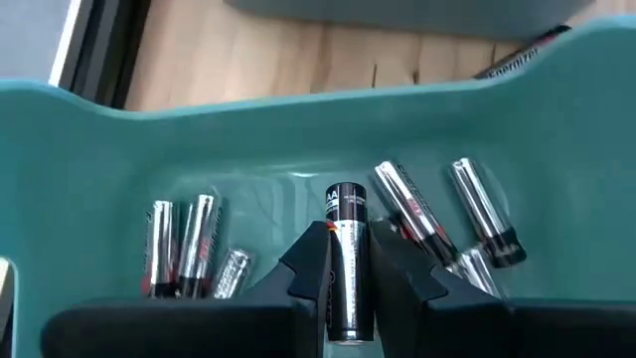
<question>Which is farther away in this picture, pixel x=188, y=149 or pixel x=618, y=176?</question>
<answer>Pixel x=188, y=149.</answer>
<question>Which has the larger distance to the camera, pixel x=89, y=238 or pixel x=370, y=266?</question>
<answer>Pixel x=89, y=238.</answer>
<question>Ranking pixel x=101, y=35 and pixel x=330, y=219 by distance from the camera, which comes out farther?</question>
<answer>Pixel x=101, y=35.</answer>
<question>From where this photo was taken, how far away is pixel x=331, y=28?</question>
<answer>0.162 m.</answer>
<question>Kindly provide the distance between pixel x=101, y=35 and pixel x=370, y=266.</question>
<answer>0.168 m.</answer>
